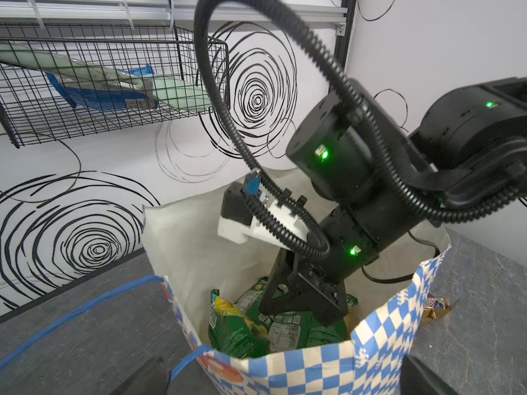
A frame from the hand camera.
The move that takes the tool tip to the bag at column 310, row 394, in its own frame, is 1.8 cm right, 7.9 cm down and 3.8 cm forward.
